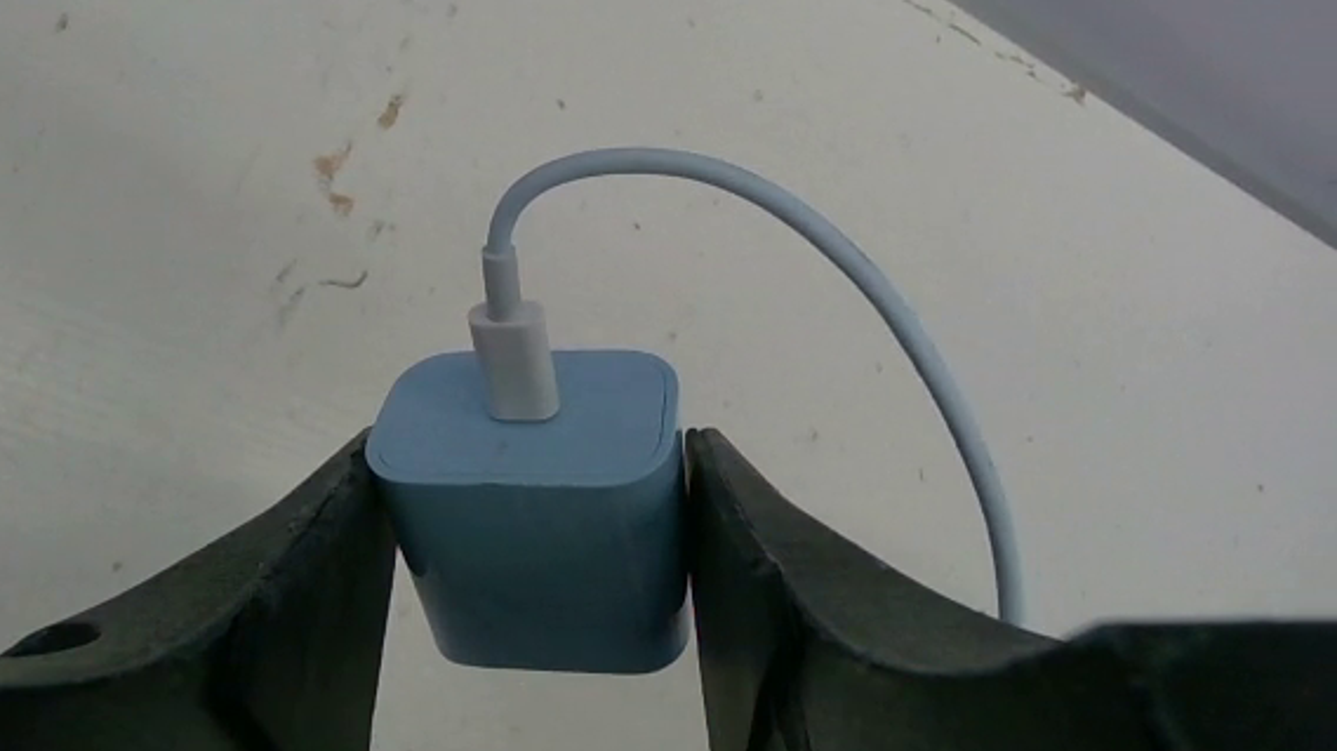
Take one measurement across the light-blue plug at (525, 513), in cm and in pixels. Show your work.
Real size ≈ 3.9 cm
Edges: (393, 516), (682, 510)
Size in the image = √((682 − 393)² + (516 − 510)²) = 289 px
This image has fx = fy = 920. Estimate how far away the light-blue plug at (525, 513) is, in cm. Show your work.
Depth = focal length × real size / size in the image = 920 × 3.9 / 289 = 12.4 cm
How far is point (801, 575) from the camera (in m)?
0.087
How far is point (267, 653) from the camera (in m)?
0.079
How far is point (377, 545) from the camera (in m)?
0.123
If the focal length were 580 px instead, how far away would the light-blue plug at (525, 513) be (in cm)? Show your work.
Depth = focal length × real size / size in the image = 580 × 3.9 / 289 = 7.8 cm
